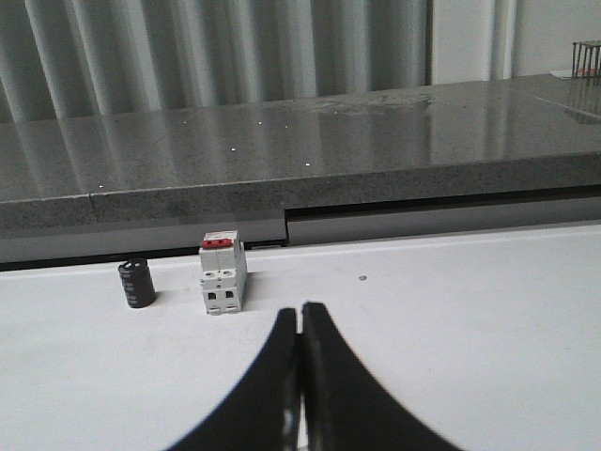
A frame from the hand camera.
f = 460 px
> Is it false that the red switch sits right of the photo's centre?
Yes.
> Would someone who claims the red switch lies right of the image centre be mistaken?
Yes.
